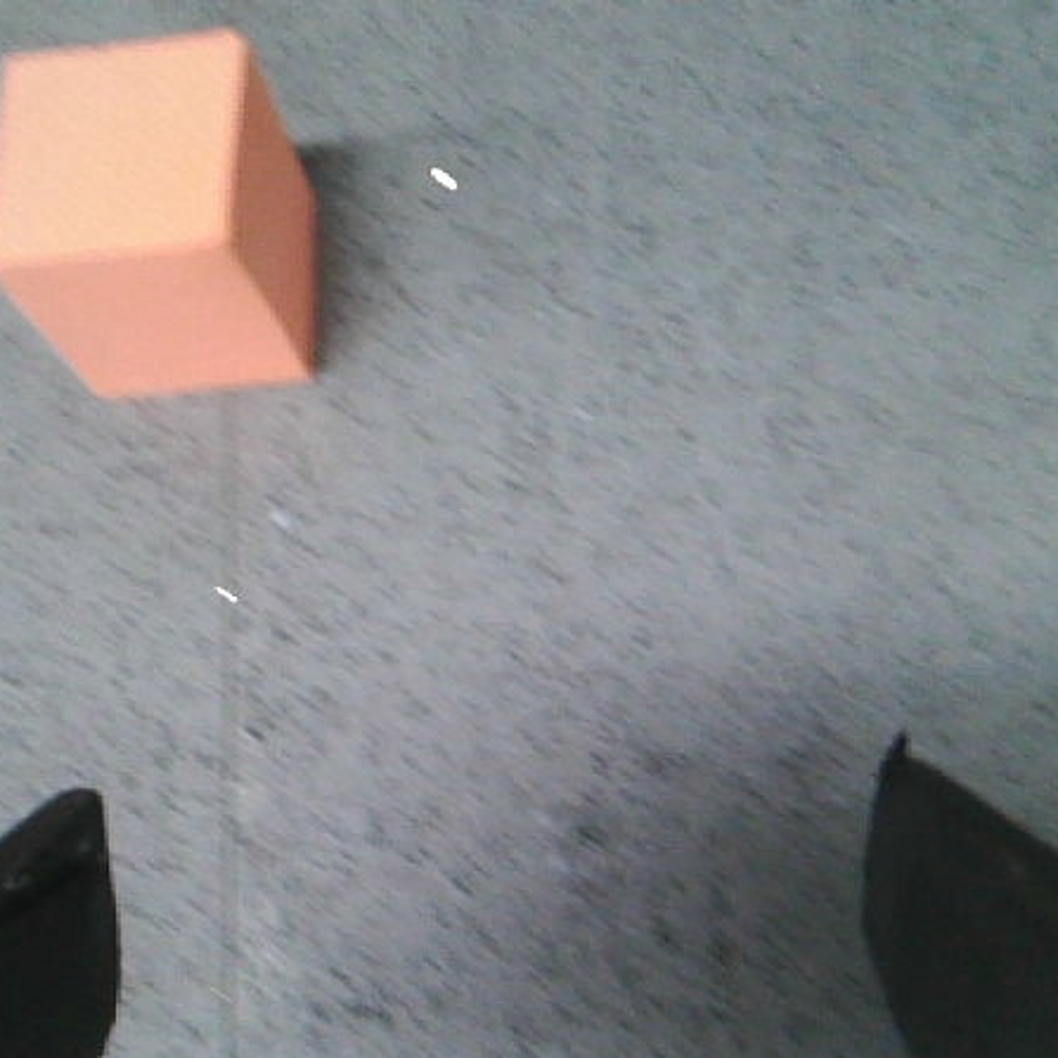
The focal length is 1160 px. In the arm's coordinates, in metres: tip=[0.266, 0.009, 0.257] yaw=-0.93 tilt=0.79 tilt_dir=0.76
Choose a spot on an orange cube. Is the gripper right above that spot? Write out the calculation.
Orange cube: pixel (147, 211)
Going straight down, the gripper lands at: (581, 975)
Gap right in the picture ≈ -0.087 m
Gap up in the picture ≈ 0.163 m
Picture right, in the arm's axes = (cos(yaw), sin(yaw)) = (cos(-0.93), sin(-0.93)) = (0.598, -0.802)
Picture up, in the arm's axes = (-sin(yaw), cos(yaw)) = (0.802, 0.598)
Move = gap right × picture right + gap up × picture up = -0.087 × (0.598, -0.802) + 0.163 × (0.802, 0.598) = (0.079, 0.167) m
Goal = tip + move = (0.266, 0.009) + (0.079, 0.167) = (0.345, 0.176) m
Length of the move = √(0.079² + 0.167²) = 0.185 m
Lined up (within 0.02 m)? 0.185 ≥ 0.02, so no
